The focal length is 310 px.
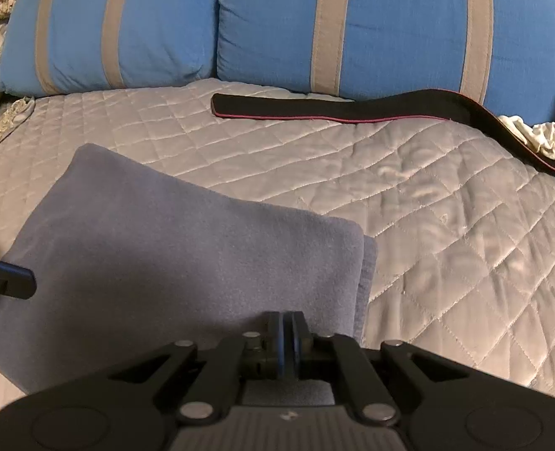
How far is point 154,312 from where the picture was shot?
0.471 feet

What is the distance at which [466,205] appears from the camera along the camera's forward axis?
0.876 feet

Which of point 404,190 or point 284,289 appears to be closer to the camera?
point 284,289

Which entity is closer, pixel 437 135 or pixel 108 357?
pixel 108 357

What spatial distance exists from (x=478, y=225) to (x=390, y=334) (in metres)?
0.153

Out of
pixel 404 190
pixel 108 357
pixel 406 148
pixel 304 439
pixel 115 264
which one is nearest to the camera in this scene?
pixel 304 439

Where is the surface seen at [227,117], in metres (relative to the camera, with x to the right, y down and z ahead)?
(-0.067, -0.146, 0.398)

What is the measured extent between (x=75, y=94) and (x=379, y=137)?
0.603 meters

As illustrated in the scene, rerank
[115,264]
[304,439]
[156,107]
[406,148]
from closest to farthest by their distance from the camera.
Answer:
[304,439] → [115,264] → [406,148] → [156,107]

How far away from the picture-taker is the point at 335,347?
86 millimetres

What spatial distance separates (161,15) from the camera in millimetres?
412

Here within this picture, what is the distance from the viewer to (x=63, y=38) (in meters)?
0.425

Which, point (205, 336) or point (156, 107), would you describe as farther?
point (156, 107)

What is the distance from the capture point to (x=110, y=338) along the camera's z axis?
131mm

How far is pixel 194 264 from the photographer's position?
6.54 inches

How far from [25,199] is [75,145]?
11.9 cm

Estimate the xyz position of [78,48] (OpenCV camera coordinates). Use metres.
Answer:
(-0.393, -0.355, 0.441)

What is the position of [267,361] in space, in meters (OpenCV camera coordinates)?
(-0.003, 0.041, 0.087)

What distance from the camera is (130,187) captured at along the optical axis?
225mm

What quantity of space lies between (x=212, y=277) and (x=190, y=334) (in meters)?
0.034

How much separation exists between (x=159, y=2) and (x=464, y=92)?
1.677 feet

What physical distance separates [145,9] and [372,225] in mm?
514

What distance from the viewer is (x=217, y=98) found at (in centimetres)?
41.5
